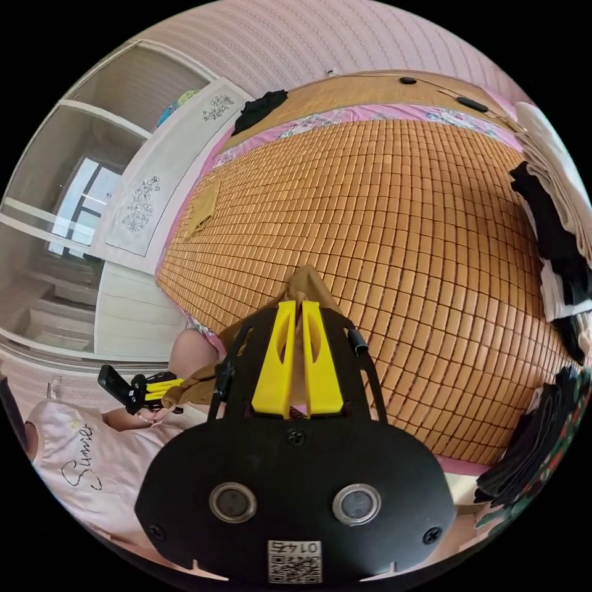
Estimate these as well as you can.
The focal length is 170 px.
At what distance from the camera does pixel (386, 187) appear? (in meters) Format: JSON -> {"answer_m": 0.28}
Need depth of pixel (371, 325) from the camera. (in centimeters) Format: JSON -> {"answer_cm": 26}
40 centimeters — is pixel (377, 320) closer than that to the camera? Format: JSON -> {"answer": true}
